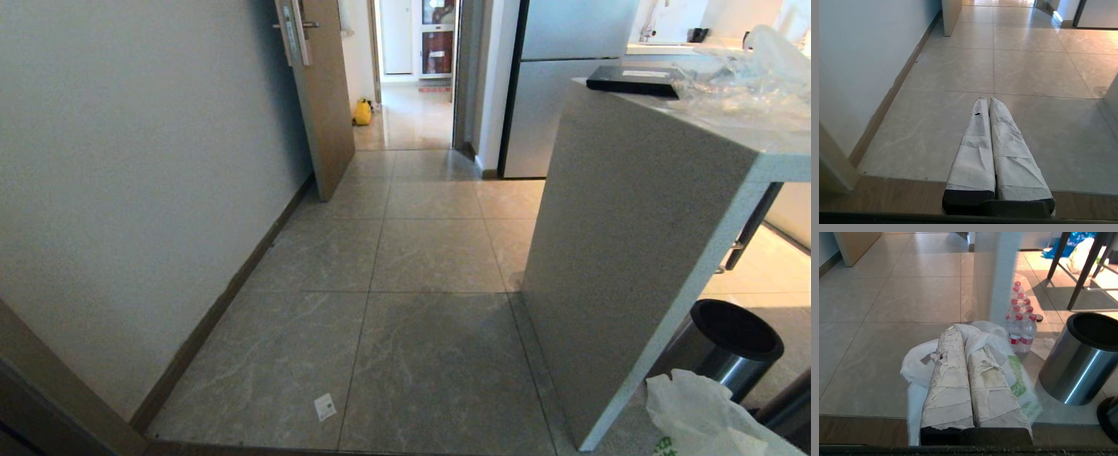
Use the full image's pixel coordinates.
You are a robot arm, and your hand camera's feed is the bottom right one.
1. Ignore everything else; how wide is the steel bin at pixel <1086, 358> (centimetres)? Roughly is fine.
21
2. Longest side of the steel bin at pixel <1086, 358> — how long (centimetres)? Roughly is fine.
37
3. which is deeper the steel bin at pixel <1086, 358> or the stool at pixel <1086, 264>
stool
